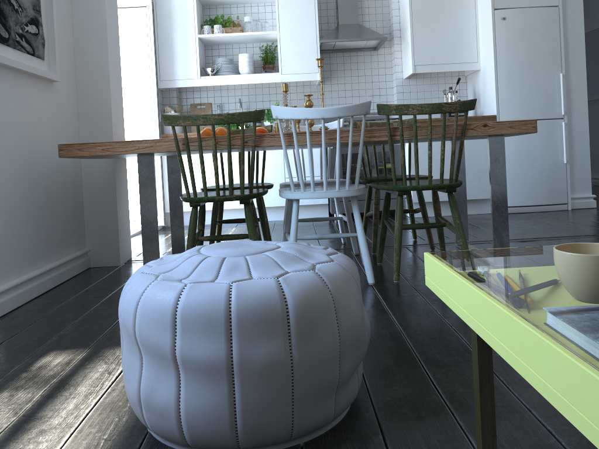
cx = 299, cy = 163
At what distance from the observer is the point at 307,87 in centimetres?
536

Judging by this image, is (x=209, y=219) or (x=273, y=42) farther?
(x=273, y=42)

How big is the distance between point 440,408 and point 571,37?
14.3ft

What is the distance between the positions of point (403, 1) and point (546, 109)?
1.68 meters

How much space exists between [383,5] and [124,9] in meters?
11.3

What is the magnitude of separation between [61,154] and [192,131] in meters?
2.96

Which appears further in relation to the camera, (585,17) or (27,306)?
(585,17)

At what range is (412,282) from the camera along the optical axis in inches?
93.0

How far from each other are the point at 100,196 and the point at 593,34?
6.56 m

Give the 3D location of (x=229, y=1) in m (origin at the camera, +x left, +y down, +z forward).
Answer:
(0.71, -1.64, 5.22)

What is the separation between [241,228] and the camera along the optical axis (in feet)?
14.7

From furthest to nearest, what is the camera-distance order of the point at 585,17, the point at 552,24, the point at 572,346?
1. the point at 572,346
2. the point at 585,17
3. the point at 552,24

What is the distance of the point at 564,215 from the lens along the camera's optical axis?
14.0 ft

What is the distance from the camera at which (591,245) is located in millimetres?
692

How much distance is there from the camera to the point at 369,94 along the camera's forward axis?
5372mm

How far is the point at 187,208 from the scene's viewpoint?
4.85 m

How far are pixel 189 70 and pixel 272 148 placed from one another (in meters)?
2.63

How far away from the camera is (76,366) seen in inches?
61.7

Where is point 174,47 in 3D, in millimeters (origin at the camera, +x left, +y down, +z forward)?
(1202, -1112, 4956)

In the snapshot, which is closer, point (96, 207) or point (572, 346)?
point (96, 207)

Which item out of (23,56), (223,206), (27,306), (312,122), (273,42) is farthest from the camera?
(273,42)

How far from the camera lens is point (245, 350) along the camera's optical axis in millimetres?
1004

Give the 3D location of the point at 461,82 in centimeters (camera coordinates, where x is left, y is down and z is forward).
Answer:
(-165, -82, 524)
